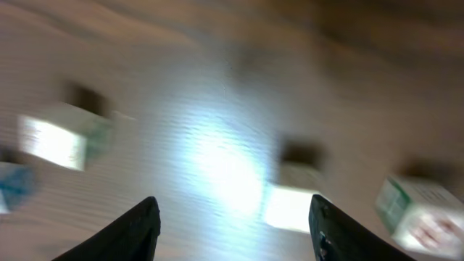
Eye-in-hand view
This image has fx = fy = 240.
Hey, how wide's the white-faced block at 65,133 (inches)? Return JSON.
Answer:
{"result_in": 1.6}
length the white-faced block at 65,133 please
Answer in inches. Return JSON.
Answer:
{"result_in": 2.9}
